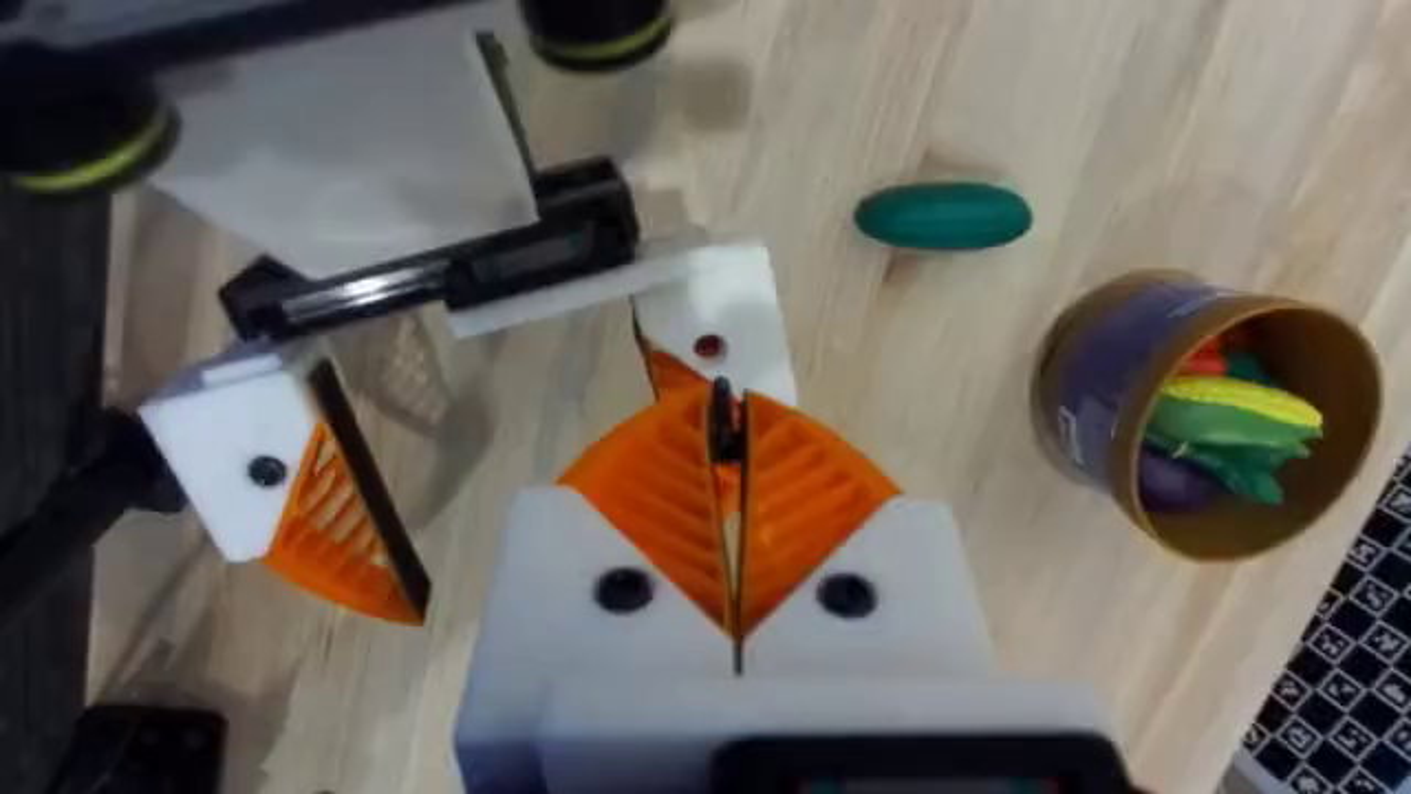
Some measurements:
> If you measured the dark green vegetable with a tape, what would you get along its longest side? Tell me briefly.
close to 3.6 in
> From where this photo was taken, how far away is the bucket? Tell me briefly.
Roughly 15.3 in from the viewpoint.
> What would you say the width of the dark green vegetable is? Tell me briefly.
It measures about 1.3 in.
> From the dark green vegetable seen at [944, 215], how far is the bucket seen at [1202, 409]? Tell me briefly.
I get 6.1 in.
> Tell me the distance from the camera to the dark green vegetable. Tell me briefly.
Depth: 15.7 in.
